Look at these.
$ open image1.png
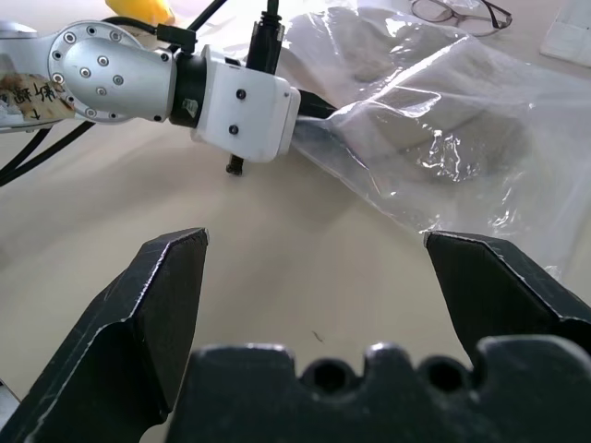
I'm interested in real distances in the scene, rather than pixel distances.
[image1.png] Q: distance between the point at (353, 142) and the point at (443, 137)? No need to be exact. 6 cm
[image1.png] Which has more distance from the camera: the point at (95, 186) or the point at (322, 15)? the point at (322, 15)
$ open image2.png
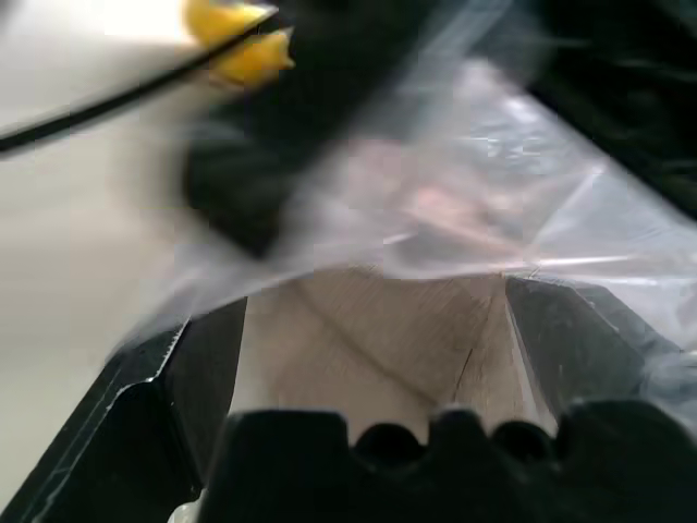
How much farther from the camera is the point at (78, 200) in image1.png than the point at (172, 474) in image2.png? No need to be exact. 18 cm
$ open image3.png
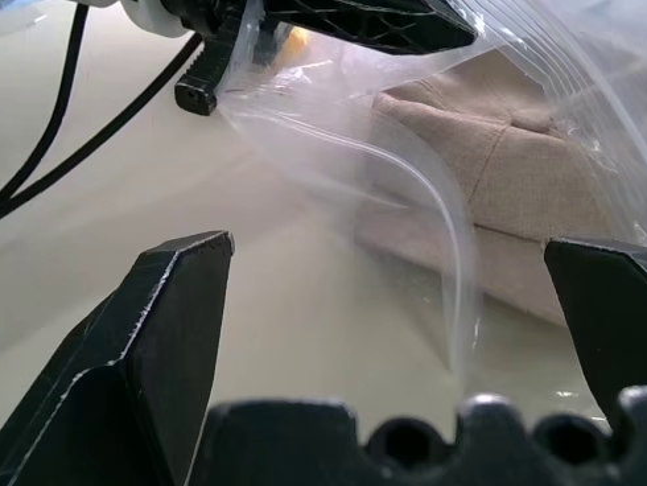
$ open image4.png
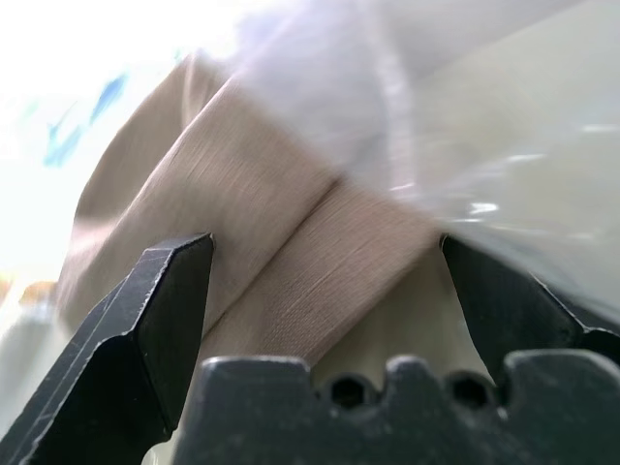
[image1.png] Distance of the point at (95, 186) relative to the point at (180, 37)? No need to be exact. 12 cm
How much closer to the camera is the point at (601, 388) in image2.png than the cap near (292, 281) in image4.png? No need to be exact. 3 cm
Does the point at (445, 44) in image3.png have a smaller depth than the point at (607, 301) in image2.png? no
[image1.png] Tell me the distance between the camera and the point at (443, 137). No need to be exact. 22 cm
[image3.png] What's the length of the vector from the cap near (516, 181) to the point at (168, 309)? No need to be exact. 17 cm
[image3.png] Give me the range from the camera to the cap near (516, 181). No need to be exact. 21 cm
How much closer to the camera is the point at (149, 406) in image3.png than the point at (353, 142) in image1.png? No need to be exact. 17 cm
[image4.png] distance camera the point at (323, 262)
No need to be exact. 9 cm
